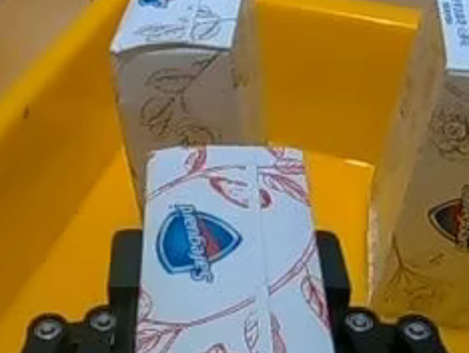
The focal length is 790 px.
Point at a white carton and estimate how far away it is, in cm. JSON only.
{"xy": [235, 347], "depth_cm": 13.8}
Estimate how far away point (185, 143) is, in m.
0.228
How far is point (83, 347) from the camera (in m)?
0.143
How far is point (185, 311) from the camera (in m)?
0.143
